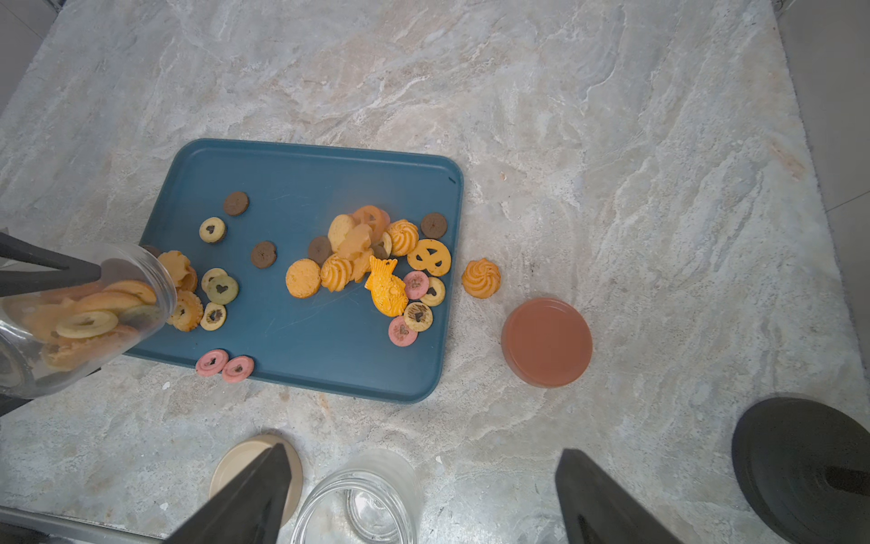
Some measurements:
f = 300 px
Input: To get my fingers lined up with the smaller spill @ (222, 290), which way and how far do I move sideways, in cm?
Output: 23.0 cm left
Input: From this vantage point, how far off is the smaller spill @ (222, 290), in cm?
Output: 35.0 cm
